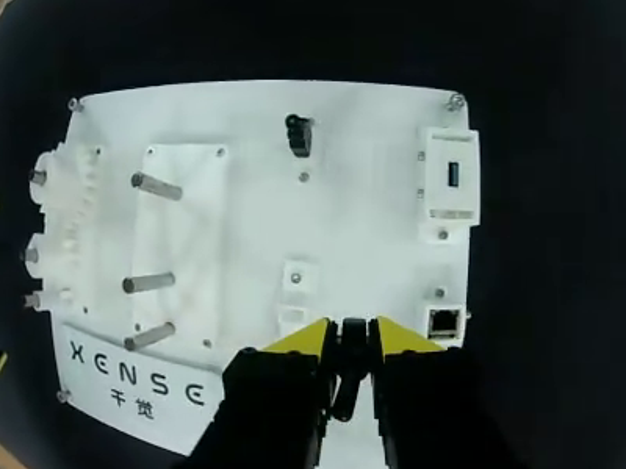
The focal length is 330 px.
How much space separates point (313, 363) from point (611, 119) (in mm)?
257

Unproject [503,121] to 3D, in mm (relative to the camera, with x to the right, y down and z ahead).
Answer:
(116, -69, 171)

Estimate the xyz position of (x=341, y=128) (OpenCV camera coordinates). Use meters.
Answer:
(0.015, -0.059, 0.179)

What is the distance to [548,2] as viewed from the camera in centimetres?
16.7

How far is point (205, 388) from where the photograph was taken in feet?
0.60

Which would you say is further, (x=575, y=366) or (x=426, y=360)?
(x=575, y=366)

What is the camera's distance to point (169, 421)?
185mm

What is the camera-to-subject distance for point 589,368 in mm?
155

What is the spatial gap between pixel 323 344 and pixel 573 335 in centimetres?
17.8

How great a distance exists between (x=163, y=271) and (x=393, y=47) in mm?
199

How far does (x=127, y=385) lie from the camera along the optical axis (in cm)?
19.0

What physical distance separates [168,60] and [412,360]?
24.1cm

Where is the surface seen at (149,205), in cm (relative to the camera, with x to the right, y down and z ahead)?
(-10.3, -1.6, 18.9)

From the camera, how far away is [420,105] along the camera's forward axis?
0.570 ft

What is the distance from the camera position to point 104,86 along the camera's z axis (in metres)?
0.21

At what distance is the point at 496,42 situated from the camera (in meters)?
0.17

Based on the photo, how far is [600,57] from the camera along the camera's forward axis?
0.16 m

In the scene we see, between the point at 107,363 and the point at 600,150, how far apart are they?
0.38 metres

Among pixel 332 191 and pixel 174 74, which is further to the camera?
pixel 174 74

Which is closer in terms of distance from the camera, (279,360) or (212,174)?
(279,360)

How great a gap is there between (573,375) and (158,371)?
27.3cm
